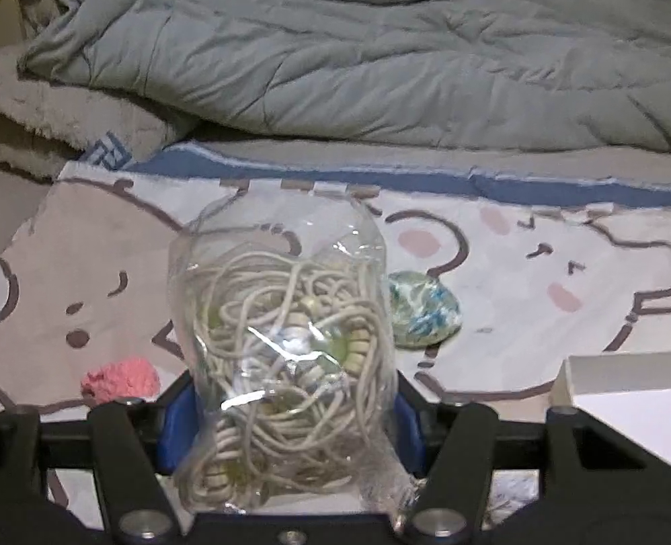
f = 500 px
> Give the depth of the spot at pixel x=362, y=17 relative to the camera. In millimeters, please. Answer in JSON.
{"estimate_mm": 863}
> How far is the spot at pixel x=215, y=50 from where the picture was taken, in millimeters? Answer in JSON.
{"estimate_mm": 706}
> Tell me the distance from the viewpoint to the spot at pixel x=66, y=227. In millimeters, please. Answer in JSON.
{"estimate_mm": 555}
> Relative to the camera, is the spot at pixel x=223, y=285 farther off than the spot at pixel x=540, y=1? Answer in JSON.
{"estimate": false}
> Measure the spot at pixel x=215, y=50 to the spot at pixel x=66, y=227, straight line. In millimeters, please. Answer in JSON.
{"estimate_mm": 361}
